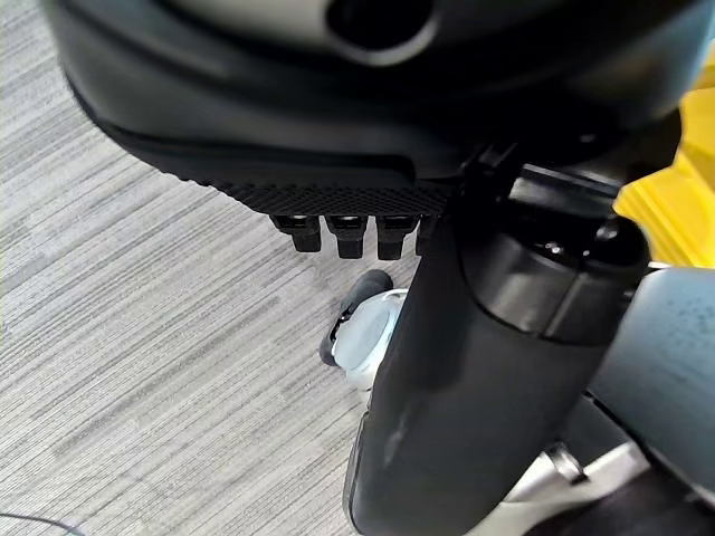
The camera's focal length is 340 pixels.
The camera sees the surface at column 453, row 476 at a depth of 7.7 cm.
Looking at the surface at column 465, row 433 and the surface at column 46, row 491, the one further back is the surface at column 46, row 491.
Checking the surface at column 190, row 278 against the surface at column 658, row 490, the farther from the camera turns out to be the surface at column 190, row 278.
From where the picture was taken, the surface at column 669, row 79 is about 4.1 cm away.
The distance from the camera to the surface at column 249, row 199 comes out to 8.2 cm.
